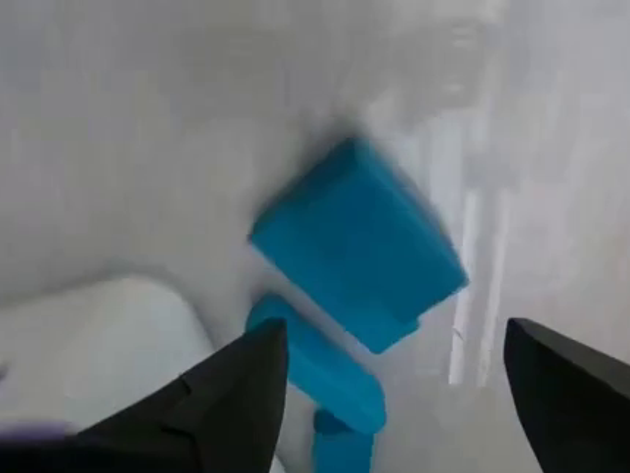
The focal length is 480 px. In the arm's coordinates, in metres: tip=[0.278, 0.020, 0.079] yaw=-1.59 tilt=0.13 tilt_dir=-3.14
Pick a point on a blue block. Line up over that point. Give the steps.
Blue block: pixel (361, 264)
Spot straight below the gripper: (377, 239)
Gap right in the picture ≈ -0.006 m
Gap up in the picture ≈ -0.011 m
Picture right, in the arm's axes = (cos(yaw), sin(yaw)) = (cos(-1.59), sin(-1.59)) = (-0.019, -1.000)
Picture up, in the arm's axes = (-sin(yaw), cos(yaw)) = (1.000, -0.019)
Move = gap right × picture right + gap up × picture up = -0.006 × (-0.019, -1.000) + (-0.011) × (1.000, -0.019) = (-0.011, 0.006) m
Goal = tip + move = (0.278, 0.020) + (-0.011, 0.006) = (0.267, 0.026) m
Distance to move = √((-0.011)² + 0.006²) = 0.013 m
Lined up to begin with (within 0.02 m)? 0.013 < 0.02, so yes
